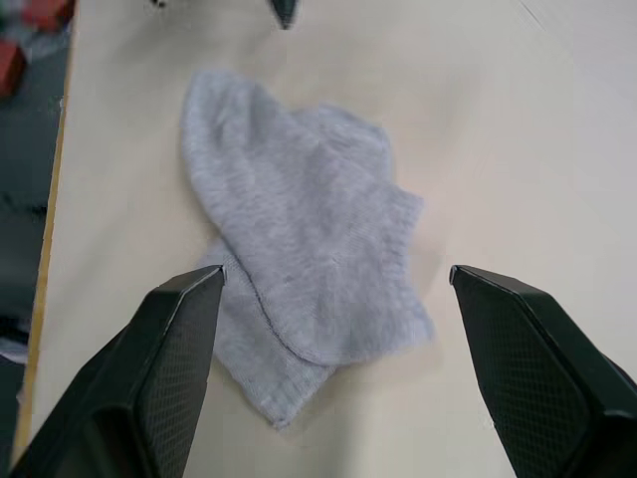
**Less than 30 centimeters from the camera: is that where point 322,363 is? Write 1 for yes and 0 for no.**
1

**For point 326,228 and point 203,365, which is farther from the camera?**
That's point 326,228.

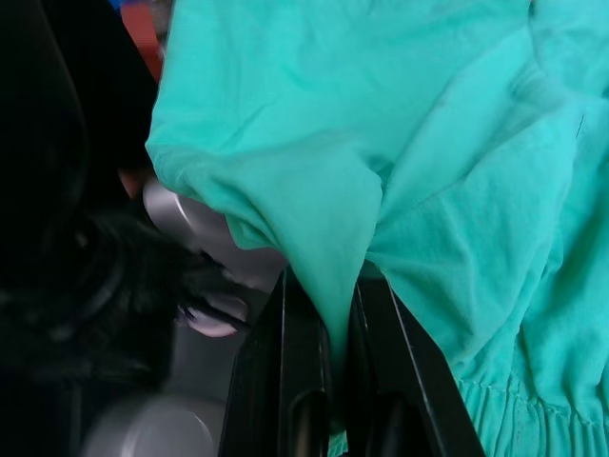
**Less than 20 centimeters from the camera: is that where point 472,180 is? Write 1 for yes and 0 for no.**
1

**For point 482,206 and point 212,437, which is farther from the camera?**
That's point 212,437.

